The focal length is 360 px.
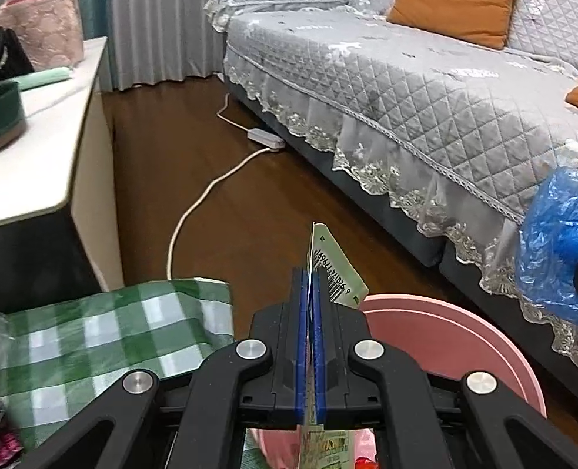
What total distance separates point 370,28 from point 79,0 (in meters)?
1.51

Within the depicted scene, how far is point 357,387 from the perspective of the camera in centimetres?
7.5

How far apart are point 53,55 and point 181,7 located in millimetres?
1433

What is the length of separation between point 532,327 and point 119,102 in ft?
6.45

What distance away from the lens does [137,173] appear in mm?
1102

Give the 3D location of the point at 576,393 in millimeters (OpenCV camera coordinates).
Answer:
(456, 282, 410)

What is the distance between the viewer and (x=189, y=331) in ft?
0.90

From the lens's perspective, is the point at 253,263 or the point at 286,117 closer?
the point at 253,263

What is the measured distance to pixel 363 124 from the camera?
2.365 ft

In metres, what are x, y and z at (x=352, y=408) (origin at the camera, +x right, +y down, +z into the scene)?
(0.013, 0.037, 0.070)

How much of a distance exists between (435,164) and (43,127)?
59.2 centimetres

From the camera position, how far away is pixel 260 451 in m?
0.20

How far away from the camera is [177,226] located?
0.89 meters

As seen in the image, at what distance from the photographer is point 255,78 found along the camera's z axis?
1.21 metres

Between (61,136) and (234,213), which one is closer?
(61,136)

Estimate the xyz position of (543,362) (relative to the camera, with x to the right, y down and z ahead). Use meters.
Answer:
(0.419, 0.234, 0.473)

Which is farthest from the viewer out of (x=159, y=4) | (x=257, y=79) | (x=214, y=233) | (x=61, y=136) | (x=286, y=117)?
(x=159, y=4)

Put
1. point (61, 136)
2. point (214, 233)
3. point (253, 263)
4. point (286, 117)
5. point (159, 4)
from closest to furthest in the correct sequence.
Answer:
point (61, 136), point (253, 263), point (214, 233), point (286, 117), point (159, 4)

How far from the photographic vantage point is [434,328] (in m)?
0.35

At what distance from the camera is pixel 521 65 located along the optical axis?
0.70 m

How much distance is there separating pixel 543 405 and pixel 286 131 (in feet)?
3.36

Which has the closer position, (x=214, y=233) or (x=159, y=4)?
(x=214, y=233)

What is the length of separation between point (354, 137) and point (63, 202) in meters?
0.64
